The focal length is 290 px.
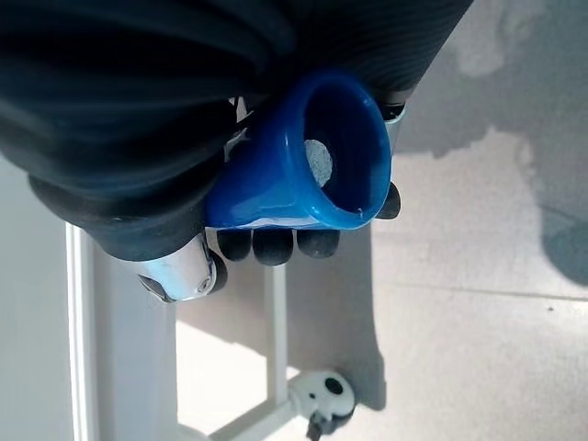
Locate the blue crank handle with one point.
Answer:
[303,157]

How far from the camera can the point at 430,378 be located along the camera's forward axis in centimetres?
55.0

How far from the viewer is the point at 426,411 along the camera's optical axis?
0.552 metres

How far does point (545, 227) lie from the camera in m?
0.444

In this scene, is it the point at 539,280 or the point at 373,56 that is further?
the point at 539,280

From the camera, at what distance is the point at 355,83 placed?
0.247 ft

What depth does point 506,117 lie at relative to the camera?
47.0cm

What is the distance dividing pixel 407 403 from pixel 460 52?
65.9cm

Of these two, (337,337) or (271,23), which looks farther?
(337,337)

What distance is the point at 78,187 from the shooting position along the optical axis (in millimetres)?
61

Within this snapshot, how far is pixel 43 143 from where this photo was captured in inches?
2.08

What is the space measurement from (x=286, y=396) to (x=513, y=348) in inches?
16.40

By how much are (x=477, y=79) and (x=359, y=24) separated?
56.3 cm

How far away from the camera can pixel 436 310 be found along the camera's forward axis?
1.783 ft

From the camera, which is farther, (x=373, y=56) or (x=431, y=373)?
(x=431, y=373)

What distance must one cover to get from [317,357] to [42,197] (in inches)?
29.34

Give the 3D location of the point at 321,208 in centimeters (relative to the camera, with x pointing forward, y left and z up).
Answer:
(6.7, -1.0, 0.6)

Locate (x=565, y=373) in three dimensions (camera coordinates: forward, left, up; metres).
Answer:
(0.421, -0.419, -0.204)
